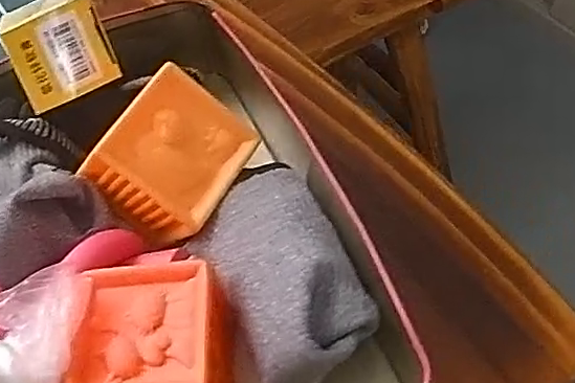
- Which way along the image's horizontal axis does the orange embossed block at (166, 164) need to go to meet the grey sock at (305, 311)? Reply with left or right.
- Right
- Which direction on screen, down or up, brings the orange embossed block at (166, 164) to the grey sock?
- Down
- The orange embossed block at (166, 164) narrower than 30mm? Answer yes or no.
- No
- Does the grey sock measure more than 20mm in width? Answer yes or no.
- Yes
